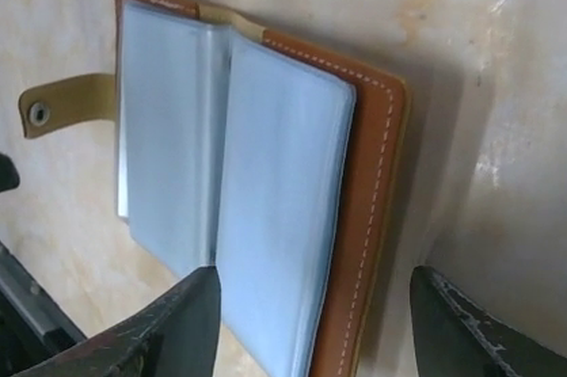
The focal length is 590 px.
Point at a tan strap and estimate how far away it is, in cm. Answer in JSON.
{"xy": [73, 99], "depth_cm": 24.0}
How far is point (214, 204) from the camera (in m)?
0.195
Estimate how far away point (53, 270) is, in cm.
36.9
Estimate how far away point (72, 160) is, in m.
0.311
